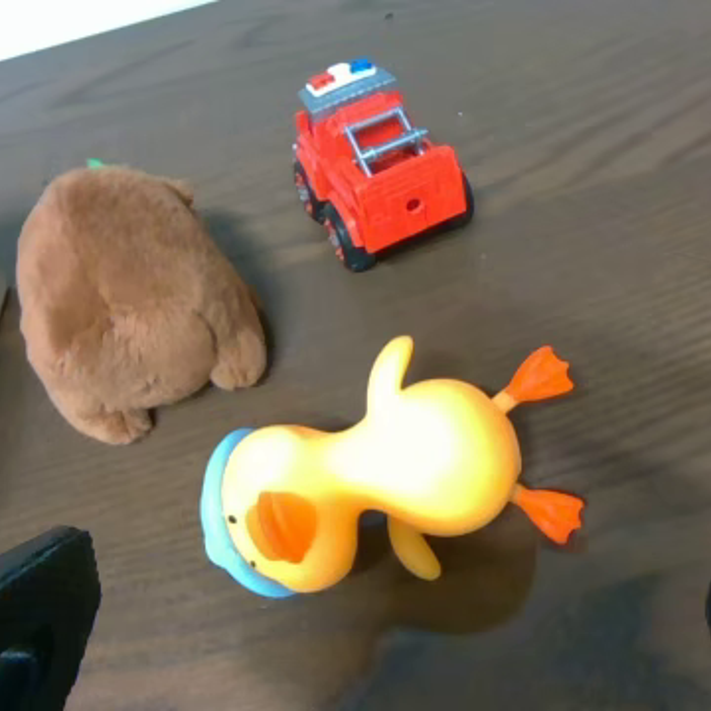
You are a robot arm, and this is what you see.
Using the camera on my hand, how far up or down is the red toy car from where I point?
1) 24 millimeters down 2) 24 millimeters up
2)
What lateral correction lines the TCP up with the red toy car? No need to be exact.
5 millimeters left
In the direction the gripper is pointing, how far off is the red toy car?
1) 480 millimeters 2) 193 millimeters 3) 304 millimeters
2)
